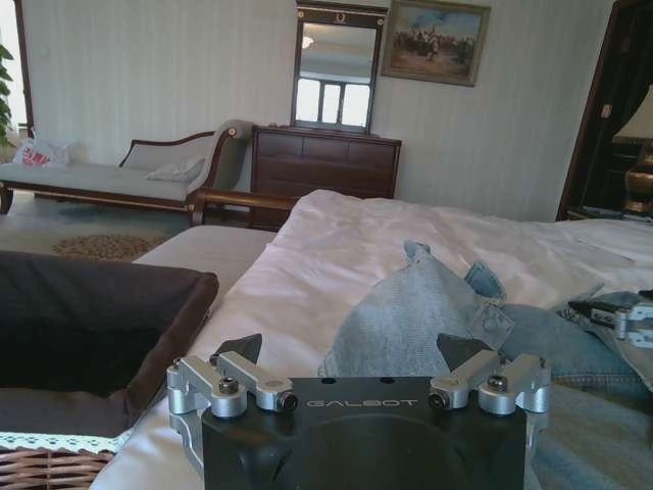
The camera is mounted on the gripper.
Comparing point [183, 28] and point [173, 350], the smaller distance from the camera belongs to point [173, 350].
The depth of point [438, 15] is 3.28 m.
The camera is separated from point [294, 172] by 3.21 m.
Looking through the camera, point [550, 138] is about 3.52 m away.
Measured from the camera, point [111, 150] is 3.69 m away.
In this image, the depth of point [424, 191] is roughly 3.70 m.
